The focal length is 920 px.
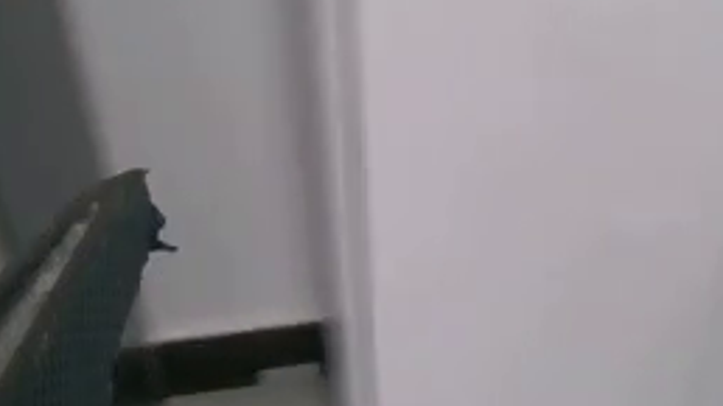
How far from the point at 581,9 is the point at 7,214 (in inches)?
12.57

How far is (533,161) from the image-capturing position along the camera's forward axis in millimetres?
516

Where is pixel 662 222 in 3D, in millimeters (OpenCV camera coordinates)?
(189, 12, 559)

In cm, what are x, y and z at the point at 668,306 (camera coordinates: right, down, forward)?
(20.9, 7.1, 60.5)

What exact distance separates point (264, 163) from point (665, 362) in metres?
0.370

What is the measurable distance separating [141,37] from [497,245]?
0.335 meters

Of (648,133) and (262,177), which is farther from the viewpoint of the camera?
(262,177)

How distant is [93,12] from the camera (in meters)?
0.699

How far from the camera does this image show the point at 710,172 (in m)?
0.541

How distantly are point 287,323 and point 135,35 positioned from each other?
0.327 metres

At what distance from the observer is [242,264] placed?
858 millimetres

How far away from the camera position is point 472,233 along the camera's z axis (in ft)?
1.779

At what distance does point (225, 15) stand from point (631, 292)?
367 millimetres

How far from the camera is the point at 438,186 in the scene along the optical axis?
0.517 meters

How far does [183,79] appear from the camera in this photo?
2.433 feet

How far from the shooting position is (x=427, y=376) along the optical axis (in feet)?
2.002

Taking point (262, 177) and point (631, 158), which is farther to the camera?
point (262, 177)

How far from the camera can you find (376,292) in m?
0.559

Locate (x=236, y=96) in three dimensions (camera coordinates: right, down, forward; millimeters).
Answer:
(-99, -85, 756)

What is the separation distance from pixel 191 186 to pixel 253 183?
0.171 ft

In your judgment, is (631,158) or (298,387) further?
(298,387)
